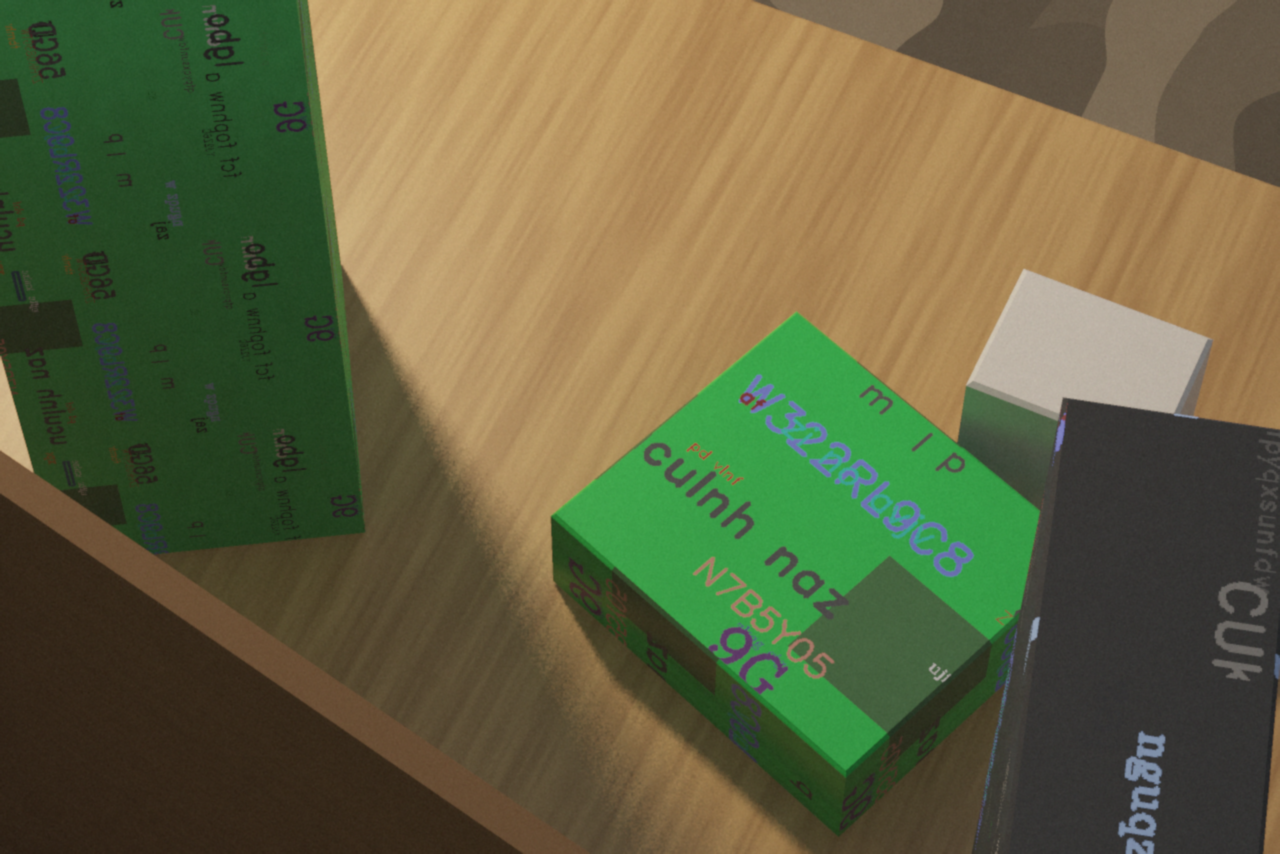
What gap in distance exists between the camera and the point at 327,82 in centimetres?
75.8

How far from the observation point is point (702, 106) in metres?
0.76

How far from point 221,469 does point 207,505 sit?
0.045 ft

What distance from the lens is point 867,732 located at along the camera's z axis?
64.0 centimetres

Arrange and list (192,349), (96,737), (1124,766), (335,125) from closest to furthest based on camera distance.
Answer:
(1124,766) < (96,737) < (192,349) < (335,125)

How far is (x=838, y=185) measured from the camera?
74.3 centimetres

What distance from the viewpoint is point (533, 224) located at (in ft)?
2.42

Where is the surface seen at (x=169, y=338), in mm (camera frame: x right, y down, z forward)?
(-88, -16, 627)

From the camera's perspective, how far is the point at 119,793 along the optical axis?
576 mm

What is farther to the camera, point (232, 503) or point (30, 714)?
point (232, 503)

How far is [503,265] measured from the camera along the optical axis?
0.73 m

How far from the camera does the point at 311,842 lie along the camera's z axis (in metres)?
0.53

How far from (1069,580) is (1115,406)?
1.26 inches

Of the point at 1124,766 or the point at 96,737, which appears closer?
the point at 1124,766

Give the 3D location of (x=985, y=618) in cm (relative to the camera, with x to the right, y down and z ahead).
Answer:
(6.7, 3.7, 65.3)

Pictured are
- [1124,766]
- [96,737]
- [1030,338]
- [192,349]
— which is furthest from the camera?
[1030,338]

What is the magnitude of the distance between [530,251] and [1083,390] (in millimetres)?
135

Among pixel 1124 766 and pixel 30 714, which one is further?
pixel 30 714

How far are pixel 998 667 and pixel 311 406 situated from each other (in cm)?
14.5

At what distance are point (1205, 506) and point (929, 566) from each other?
0.16m

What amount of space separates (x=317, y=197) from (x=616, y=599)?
116 mm

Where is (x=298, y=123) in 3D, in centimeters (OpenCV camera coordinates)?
(-5.9, -5.2, 57.7)

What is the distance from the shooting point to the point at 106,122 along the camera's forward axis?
57.1cm
